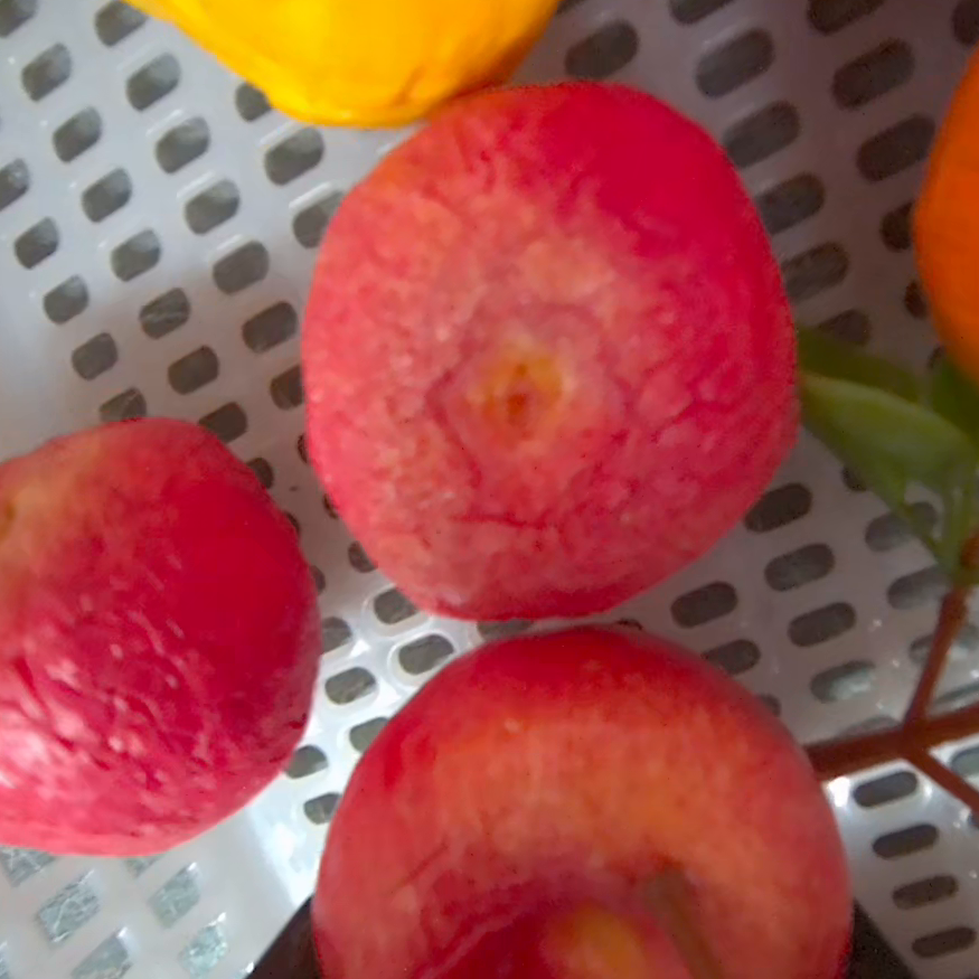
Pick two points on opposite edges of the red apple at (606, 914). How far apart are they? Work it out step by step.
True size ≈ 5.6 cm
Opposite edges: (314, 914), (852, 914)
Size in the image = 852 − 314 = 538 px
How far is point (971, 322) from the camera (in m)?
0.072
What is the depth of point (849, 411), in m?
0.075
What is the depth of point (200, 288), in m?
0.123
